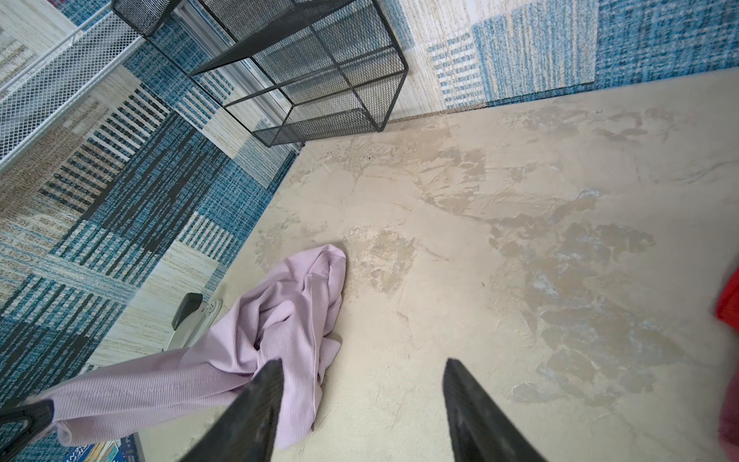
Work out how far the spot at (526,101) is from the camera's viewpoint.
~39.3 cm
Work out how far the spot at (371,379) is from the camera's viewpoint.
~29.9 cm
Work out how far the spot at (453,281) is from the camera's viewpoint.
~30.4 cm
